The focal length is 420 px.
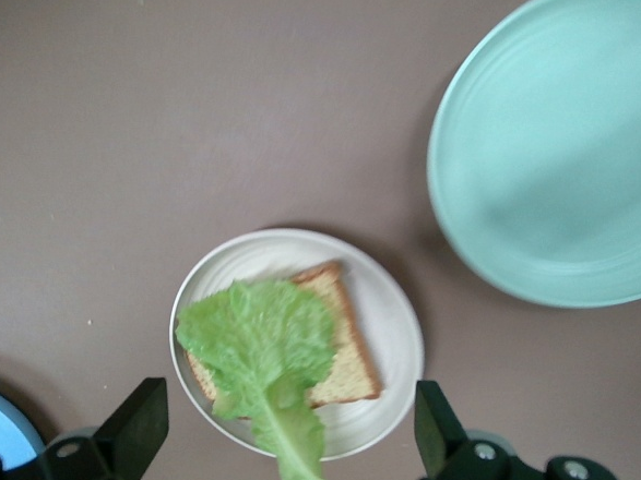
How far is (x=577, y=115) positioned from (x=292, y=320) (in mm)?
234

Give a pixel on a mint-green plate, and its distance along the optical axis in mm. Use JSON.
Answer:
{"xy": [549, 169], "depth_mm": 278}

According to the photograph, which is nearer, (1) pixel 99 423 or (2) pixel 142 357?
(2) pixel 142 357

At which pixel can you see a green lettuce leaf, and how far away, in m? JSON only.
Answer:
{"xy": [259, 338], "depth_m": 0.304}

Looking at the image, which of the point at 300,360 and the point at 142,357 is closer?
the point at 300,360

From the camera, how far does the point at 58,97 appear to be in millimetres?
329

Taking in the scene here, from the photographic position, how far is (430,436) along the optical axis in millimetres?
127

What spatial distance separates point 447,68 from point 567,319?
20.1 centimetres

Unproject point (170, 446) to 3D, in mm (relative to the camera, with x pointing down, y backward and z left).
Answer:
(198, -404, 143)

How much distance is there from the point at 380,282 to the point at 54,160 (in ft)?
0.922

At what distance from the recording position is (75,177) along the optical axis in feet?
1.133

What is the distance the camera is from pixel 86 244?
36.0cm

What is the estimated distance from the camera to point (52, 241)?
0.365m

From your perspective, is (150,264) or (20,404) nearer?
(150,264)

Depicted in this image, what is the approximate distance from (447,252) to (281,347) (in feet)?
0.455

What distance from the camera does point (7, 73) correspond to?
1.088ft

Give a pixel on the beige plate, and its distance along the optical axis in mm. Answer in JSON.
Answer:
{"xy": [391, 332], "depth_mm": 327}

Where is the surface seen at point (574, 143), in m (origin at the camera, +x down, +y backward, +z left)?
(-0.063, -0.272, -0.166)

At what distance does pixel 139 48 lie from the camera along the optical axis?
30.9cm

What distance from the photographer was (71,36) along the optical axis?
12.40 inches
